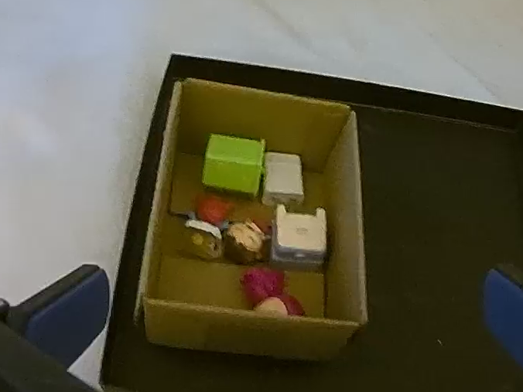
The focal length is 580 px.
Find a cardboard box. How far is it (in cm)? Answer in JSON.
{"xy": [217, 324], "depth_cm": 37.2}
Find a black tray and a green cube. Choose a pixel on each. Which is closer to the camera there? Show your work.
Black tray: at (452, 180), depth ≈ 59.2 cm
Green cube: at (234, 159), depth ≈ 48.4 cm
Depths: 48.4 < 59.2
Answer: green cube
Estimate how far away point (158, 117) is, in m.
0.546
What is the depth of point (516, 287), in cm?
11.3
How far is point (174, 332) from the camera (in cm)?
38.4
